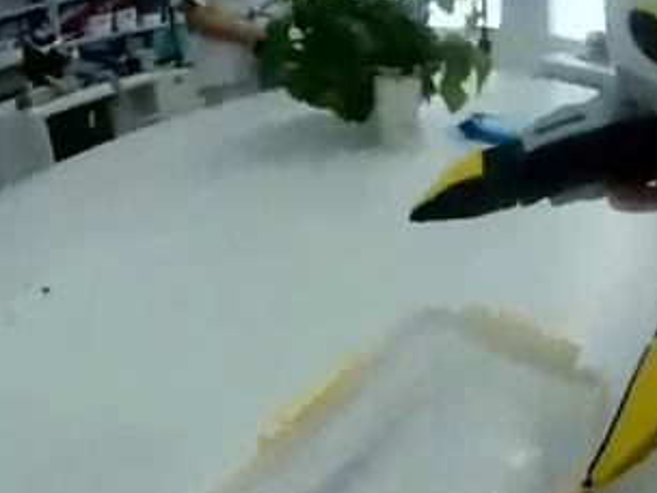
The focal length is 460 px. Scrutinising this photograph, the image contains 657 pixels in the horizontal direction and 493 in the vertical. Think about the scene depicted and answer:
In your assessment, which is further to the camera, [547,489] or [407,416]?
[407,416]

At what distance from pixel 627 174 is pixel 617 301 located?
8.35 inches

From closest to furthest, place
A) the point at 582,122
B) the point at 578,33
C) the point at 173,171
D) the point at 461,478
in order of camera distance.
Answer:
the point at 582,122
the point at 461,478
the point at 173,171
the point at 578,33

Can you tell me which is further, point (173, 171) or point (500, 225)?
point (173, 171)

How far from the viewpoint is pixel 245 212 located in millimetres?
527

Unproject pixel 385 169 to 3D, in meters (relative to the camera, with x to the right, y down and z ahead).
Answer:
(0.078, -0.108, 0.629)

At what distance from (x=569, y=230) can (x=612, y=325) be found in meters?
0.168

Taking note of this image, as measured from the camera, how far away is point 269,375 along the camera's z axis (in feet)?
0.951

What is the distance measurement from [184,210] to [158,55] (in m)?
3.962

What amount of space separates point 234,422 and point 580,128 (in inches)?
9.71

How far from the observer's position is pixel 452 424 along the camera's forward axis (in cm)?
24.4

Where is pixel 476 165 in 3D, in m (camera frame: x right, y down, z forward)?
(0.075, -0.043, 0.224)

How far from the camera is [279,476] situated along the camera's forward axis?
0.720 ft

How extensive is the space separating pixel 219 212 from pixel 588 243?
41.9 cm

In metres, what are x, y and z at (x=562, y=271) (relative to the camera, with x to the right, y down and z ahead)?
(0.216, 0.017, 0.384)

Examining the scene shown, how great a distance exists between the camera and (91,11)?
4.072 metres

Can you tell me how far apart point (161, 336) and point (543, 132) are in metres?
0.295

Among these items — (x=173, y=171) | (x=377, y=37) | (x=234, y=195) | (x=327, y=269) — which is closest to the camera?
(x=327, y=269)

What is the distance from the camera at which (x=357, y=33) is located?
0.632m

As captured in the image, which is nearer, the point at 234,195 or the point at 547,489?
the point at 547,489

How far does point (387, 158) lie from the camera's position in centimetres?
67.8

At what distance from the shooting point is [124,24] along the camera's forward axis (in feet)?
14.083

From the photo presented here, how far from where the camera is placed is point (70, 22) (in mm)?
3946
